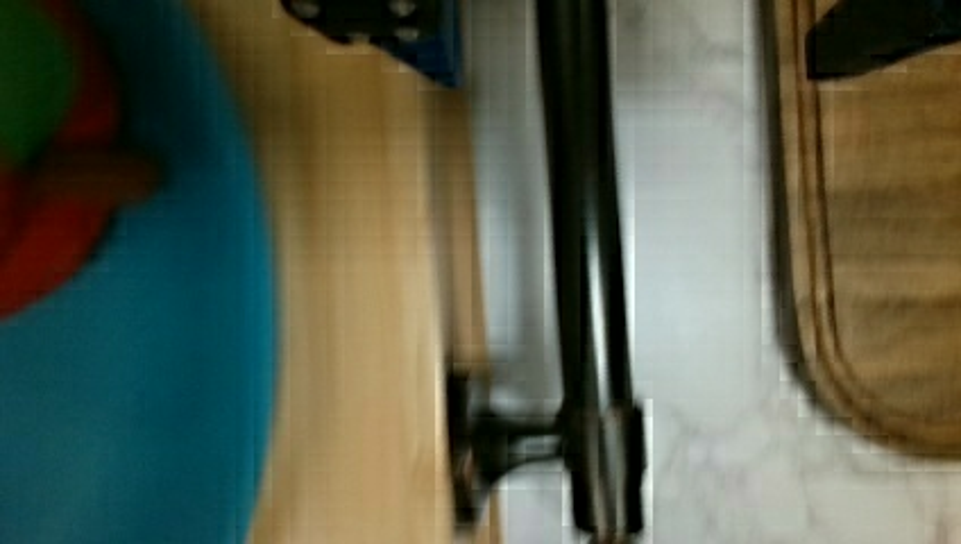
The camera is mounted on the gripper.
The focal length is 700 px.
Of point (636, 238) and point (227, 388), point (227, 388) is higher.
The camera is 292 millimeters above the work surface.
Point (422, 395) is 129 millimeters above the work surface.
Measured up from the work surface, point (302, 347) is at 129 millimeters.
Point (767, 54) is 0 millimeters above the work surface.
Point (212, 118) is 149 millimeters above the work surface.
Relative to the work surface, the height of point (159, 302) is 138 millimeters.
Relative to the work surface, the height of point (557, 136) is 85 millimeters.
